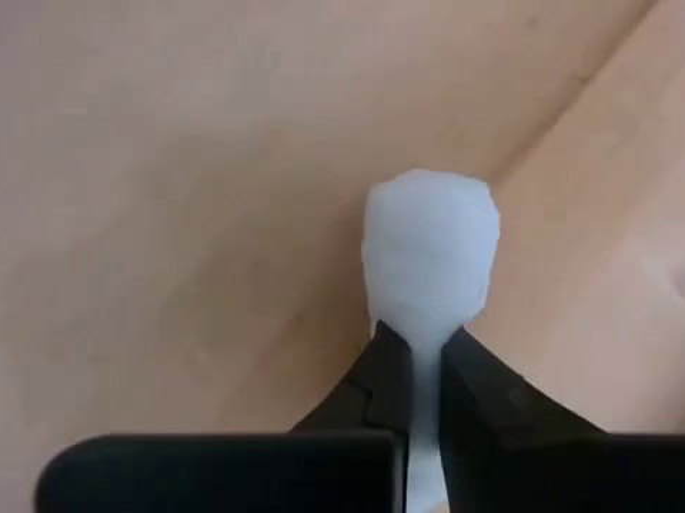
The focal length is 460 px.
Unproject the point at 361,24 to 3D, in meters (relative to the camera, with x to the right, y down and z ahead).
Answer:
(0.005, -0.054, 0.108)

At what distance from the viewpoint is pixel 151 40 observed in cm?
9.9

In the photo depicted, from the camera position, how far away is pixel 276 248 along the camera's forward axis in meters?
0.11

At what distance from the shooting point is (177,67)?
0.10m

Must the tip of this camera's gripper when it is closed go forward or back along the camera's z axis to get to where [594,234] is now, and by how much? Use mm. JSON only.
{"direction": "forward", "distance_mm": 25}

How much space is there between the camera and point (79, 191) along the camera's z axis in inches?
3.95

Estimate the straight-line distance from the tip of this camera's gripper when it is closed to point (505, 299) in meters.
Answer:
0.04

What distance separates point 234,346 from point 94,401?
3.2 centimetres

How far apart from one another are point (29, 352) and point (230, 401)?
0.04 metres

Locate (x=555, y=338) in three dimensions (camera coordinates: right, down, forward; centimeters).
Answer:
(6.5, 2.5, 13.6)

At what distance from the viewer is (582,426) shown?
0.06 meters

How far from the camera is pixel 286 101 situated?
4.21 inches

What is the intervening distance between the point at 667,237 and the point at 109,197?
15.9cm

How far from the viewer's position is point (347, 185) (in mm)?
113

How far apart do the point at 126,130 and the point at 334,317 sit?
63 millimetres

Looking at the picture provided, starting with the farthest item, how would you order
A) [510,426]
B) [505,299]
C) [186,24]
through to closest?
[505,299] → [186,24] → [510,426]

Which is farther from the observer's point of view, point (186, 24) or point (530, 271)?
point (530, 271)

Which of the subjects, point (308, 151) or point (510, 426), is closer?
point (510, 426)

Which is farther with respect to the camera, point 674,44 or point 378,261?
point 674,44

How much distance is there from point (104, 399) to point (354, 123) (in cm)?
8.6

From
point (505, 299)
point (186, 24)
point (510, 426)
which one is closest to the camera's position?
point (510, 426)

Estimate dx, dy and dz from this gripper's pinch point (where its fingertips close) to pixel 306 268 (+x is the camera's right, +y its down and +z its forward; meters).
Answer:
(-0.028, -0.016, 0.006)

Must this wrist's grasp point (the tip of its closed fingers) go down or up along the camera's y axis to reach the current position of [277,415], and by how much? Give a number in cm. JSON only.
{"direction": "down", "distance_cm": 2.1}

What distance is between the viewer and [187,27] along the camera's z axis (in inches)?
3.95

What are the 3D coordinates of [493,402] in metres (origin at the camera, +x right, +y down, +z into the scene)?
(0.022, 0.021, 0.065)

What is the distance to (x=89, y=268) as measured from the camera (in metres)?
0.10

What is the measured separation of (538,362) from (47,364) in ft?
0.42
